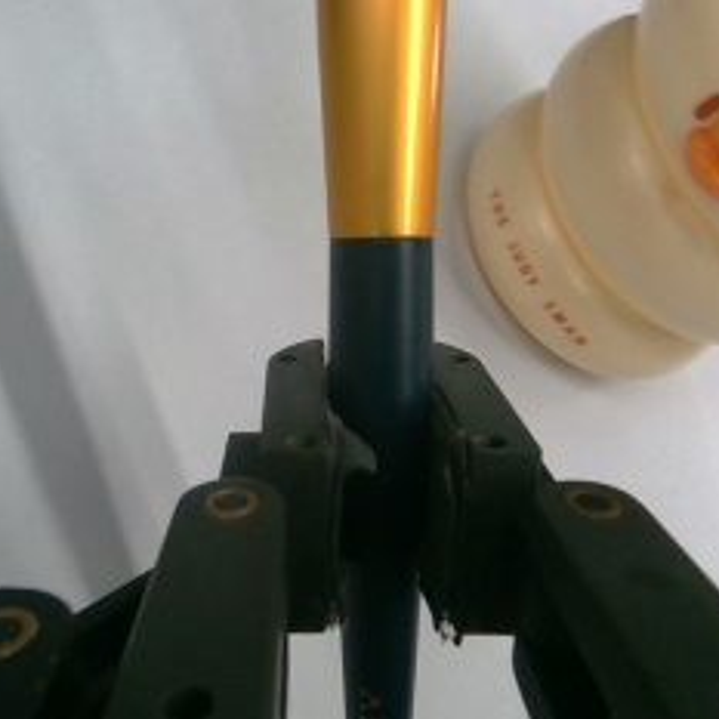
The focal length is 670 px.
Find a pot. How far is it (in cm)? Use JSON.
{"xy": [674, 202], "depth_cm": 15.8}
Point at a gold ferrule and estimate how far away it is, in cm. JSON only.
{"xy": [381, 106], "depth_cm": 6.6}
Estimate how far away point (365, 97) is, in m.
0.07
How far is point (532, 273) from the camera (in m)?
0.19
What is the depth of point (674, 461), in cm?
23.0
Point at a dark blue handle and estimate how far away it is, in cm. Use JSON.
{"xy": [381, 384], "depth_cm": 7.7}
